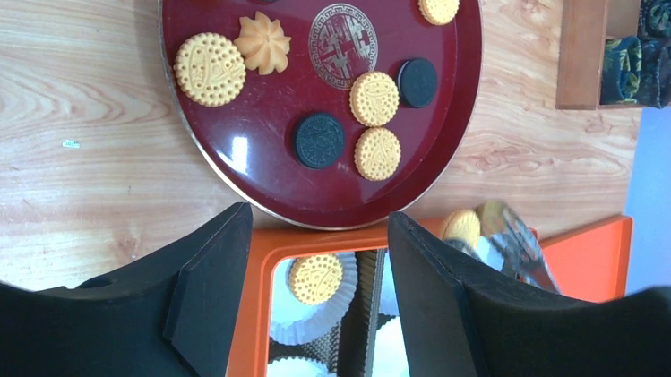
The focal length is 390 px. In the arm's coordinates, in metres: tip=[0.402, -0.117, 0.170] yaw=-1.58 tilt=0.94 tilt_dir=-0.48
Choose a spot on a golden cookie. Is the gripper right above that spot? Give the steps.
Golden cookie: pixel (210, 72)
Spot straight below the gripper: (207, 176)
Gap right in the picture: about -0.003 m
Gap up in the picture: about 0.073 m
Picture right, in the arm's axes = (cos(yaw), sin(yaw)) = (cos(-1.58), sin(-1.58)) = (-0.009, -1.000)
Picture up, in the arm's axes = (-sin(yaw), cos(yaw)) = (1.000, -0.009)
Move = gap right * picture right + gap up * picture up = -0.003 * (-0.009, -1.000) + 0.073 * (1.000, -0.009) = (0.073, 0.002) m
Goal = tip + move = (0.402, -0.117) + (0.073, 0.002) = (0.475, -0.115) m
Length of the move = sqrt(0.073^2 + 0.002^2) = 0.073 m
Lined up (within 0.02 m)? 0.073 >= 0.02, so no
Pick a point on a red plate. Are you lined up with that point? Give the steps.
Red plate: pixel (369, 32)
Spot straight below the gripper: (207, 176)
Gap right in the picture: about 0.138 m
Gap up in the picture: about 0.121 m
Picture right, in the arm's axes = (cos(yaw), sin(yaw)) = (cos(-1.58), sin(-1.58)) = (-0.009, -1.000)
Picture up, in the arm's axes = (-sin(yaw), cos(yaw)) = (1.000, -0.009)
Move = gap right * picture right + gap up * picture up = 0.138 * (-0.009, -1.000) + 0.121 * (1.000, -0.009) = (0.120, -0.139) m
Goal = tip + move = (0.402, -0.117) + (0.120, -0.139) = (0.522, -0.256) m
Length of the move = sqrt(0.120^2 + (-0.139)^2) = 0.184 m
Lined up (within 0.02 m)? 0.184 >= 0.02, so no
